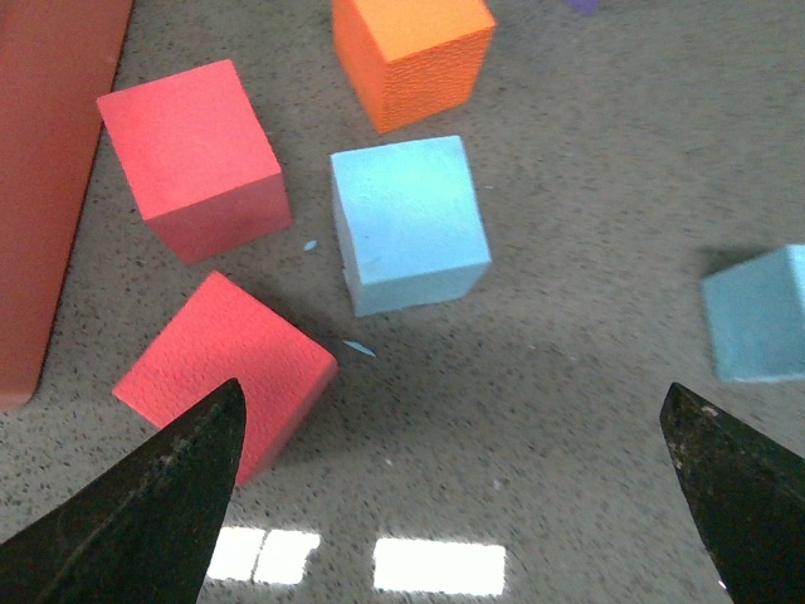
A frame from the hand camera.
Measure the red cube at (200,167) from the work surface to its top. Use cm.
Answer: 6 cm
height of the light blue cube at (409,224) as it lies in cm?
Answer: 6 cm
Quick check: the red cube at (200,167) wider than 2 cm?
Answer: Yep
